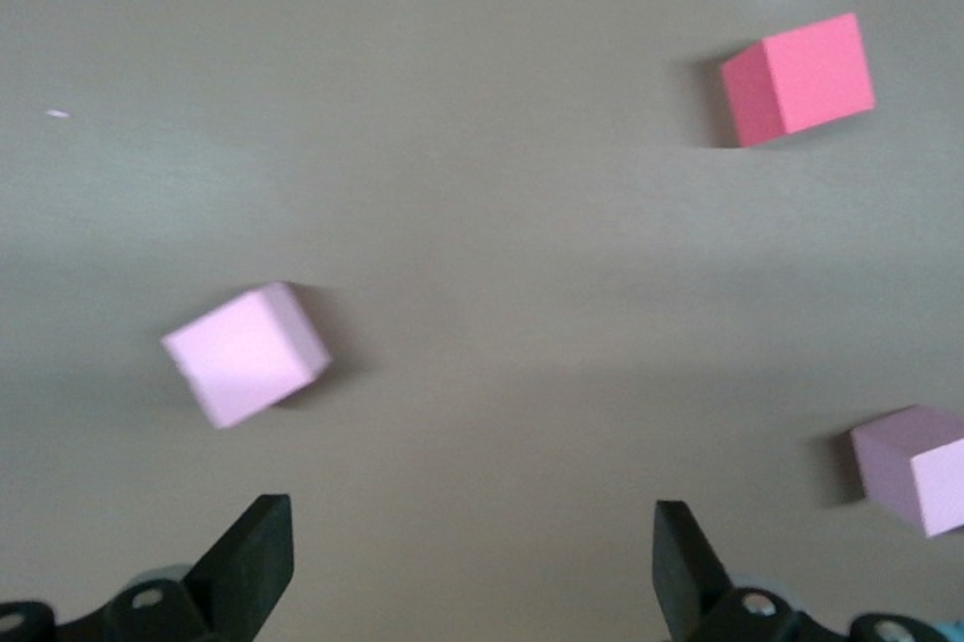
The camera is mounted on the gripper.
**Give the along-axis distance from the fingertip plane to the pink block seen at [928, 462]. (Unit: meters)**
0.24 m

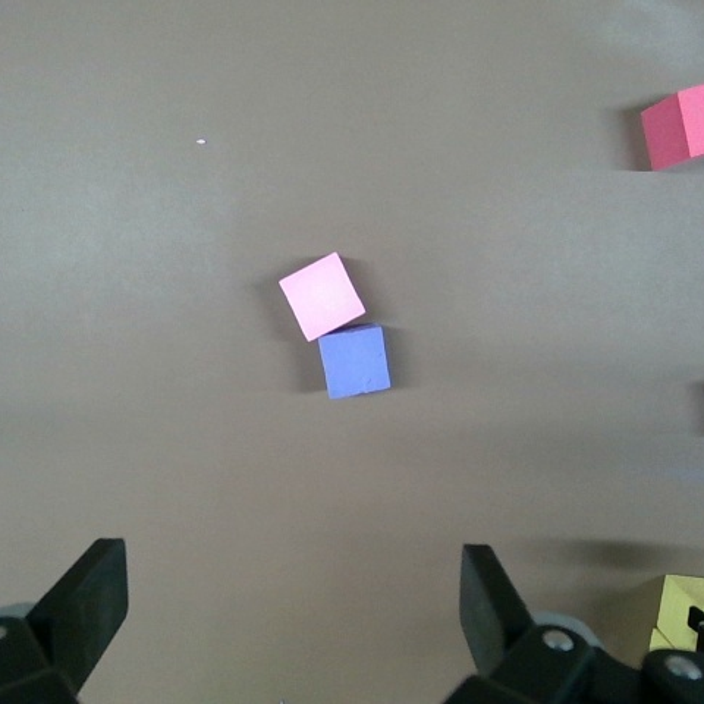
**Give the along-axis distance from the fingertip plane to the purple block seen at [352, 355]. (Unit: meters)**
0.37 m

